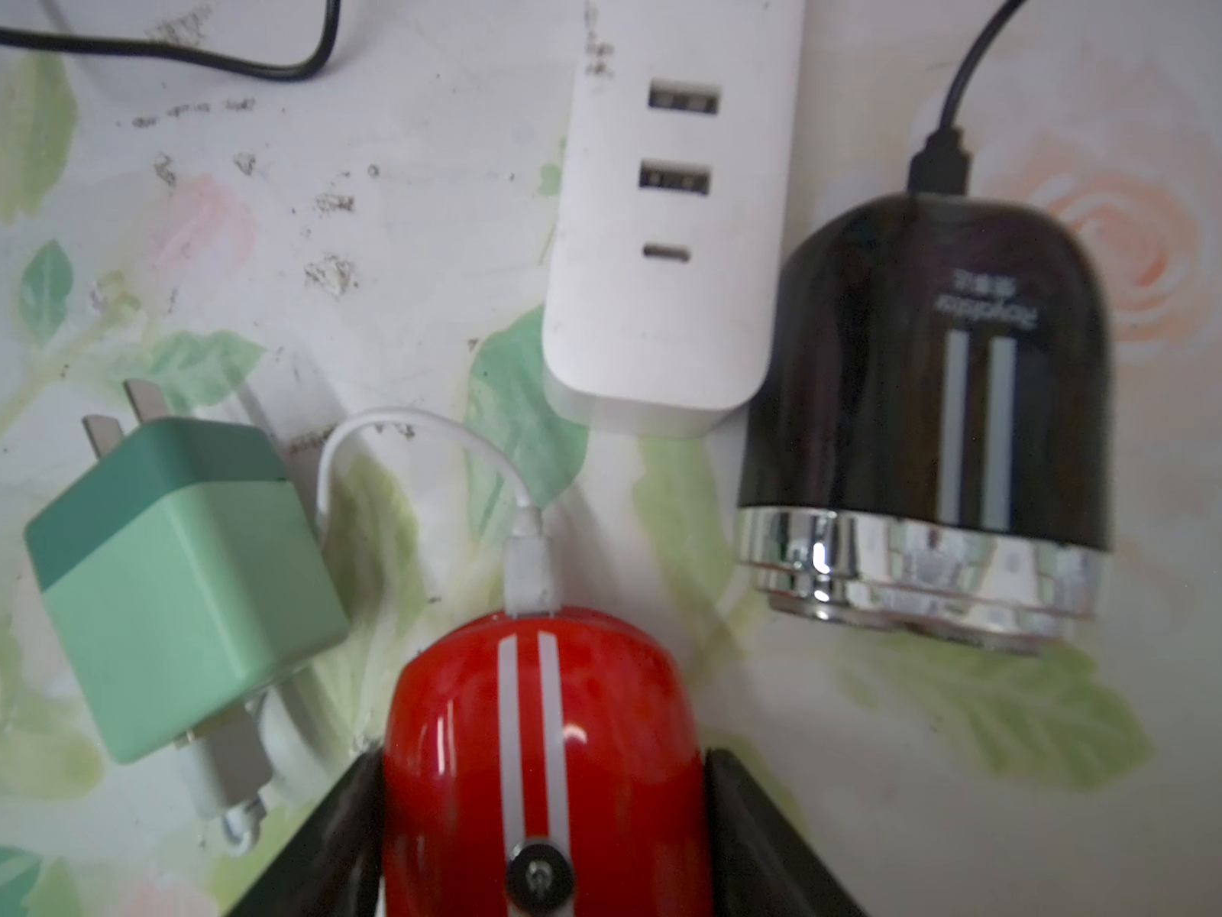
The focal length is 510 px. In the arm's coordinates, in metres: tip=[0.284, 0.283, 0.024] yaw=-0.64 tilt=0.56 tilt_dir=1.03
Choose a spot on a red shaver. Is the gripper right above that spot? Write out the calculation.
Red shaver: at (540, 690)
Where the gripper would land: (548, 773)
Error right in the picture: about 0.000 m
Error up in the picture: about 0.020 m
Picture right, in the arm's axes = (cos(yaw), sin(yaw)) = (cos(-0.64), sin(-0.64)) = (0.802, -0.597)
Picture up, in the arm's axes = (-sin(yaw), cos(yaw)) = (0.597, 0.802)
Move = error right * picture right + error up * picture up = 0.000 * (0.802, -0.597) + 0.020 * (0.597, 0.802) = (0.012, 0.016) m
New position = tip + move = (0.284, 0.283) + (0.012, 0.016) = (0.296, 0.299) m
Length of the move = sqrt(0.012^2 + 0.016^2) = 0.02000 m
Lined up (within 0.02 m)? 0.02000 >= 0.02, so no
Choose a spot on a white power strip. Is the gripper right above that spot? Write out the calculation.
White power strip: at (674, 318)
Where the gripper would land: (548, 773)
Error right in the picture: about 0.022 m
Error up in the picture: about 0.078 m
Picture right, in the arm's axes = (cos(yaw), sin(yaw)) = (cos(-0.64), sin(-0.64)) = (0.802, -0.597)
Picture up, in the arm's axes = (-sin(yaw), cos(yaw)) = (0.597, 0.802)
Move = error right * picture right + error up * picture up = 0.022 * (0.802, -0.597) + 0.078 * (0.597, 0.802) = (0.064, 0.049) m
New position = tip + move = (0.284, 0.283) + (0.064, 0.049) = (0.348, 0.332) m
Length of the move = sqrt(0.064^2 + 0.049^2) = 0.081 m
Lined up (within 0.02 m)? 0.081 >= 0.02, so no
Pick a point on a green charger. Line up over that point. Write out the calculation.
Green charger: at (182, 587)
Where the gripper would land: (548, 773)
Error right in the picture: about -0.064 m
Error up in the picture: about 0.032 m
Picture right, in the arm's axes = (cos(yaw), sin(yaw)) = (cos(-0.64), sin(-0.64)) = (0.802, -0.597)
Picture up, in the arm's axes = (-sin(yaw), cos(yaw)) = (0.597, 0.802)
Move = error right * picture right + error up * picture up = -0.064 * (0.802, -0.597) + 0.032 * (0.597, 0.802) = (-0.032, 0.064) m
New position = tip + move = (0.284, 0.283) + (-0.032, 0.064) = (0.252, 0.347) m
Length of the move = sqrt((-0.032)^2 + 0.064^2) = 0.072 m
Lined up before moving (within 0.02 m)? 0.072 >= 0.02, so no
